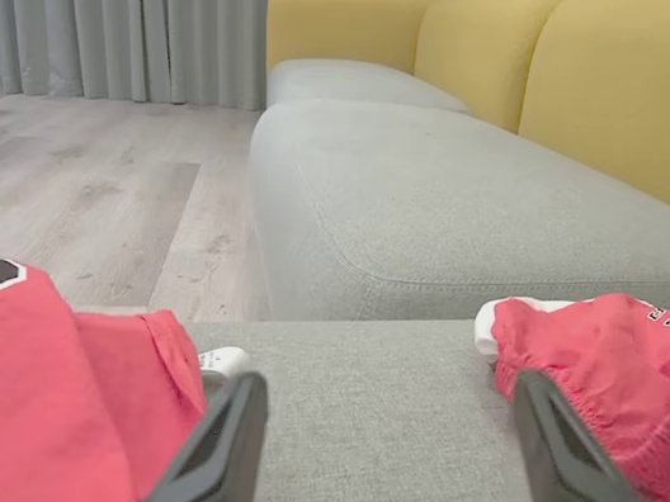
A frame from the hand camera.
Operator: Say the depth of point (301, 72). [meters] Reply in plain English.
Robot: It's about 2.22 m away.
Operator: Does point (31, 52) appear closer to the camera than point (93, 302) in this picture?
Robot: No
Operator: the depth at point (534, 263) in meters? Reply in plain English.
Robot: I'd say 0.62 m.
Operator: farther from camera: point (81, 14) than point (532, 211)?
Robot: Yes
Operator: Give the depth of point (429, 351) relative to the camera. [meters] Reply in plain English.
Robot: Point (429, 351) sits about 0.36 m away.
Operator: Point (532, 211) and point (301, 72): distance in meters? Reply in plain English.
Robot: approx 1.64 m
